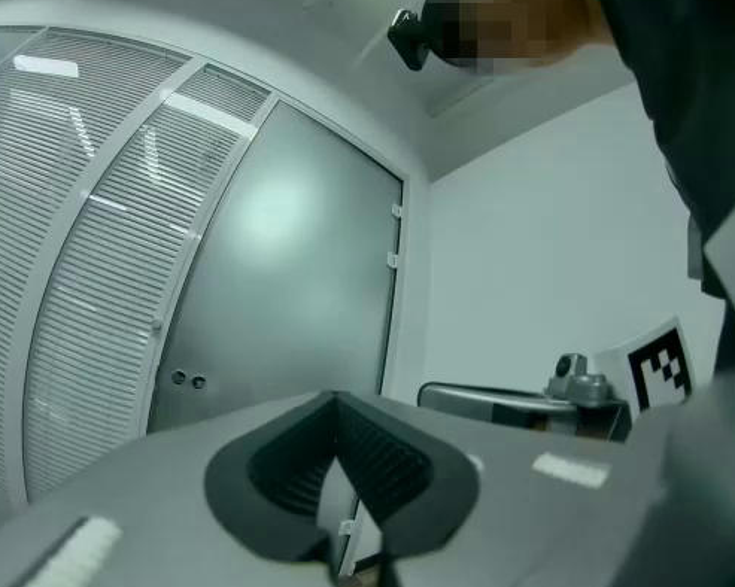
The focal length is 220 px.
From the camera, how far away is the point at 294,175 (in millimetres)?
888

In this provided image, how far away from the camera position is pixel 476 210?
119.6cm

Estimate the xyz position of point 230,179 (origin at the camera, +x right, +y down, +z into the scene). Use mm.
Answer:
(-508, -433, 690)

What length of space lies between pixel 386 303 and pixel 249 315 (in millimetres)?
658

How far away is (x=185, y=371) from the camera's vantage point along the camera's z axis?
534 mm

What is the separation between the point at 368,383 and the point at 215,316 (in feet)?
2.281

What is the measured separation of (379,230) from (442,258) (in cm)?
40.1

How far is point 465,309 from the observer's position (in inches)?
41.50

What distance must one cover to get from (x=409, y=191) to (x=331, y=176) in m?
0.599

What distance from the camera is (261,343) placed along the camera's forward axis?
2.329 ft

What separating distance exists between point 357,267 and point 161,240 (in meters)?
0.788

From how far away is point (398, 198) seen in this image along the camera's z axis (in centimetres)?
135.0

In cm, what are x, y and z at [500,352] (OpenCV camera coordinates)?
(55.0, 24.3, 86.7)

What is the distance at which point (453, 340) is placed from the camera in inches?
40.99

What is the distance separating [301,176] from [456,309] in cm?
97.0

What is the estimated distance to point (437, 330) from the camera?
1131 mm

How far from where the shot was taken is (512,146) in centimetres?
111.6

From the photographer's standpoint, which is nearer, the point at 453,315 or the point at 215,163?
the point at 215,163

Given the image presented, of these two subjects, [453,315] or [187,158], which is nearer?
[187,158]

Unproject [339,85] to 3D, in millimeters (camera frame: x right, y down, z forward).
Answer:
(-154, -1454, 1208)

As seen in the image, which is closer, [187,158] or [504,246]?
[187,158]
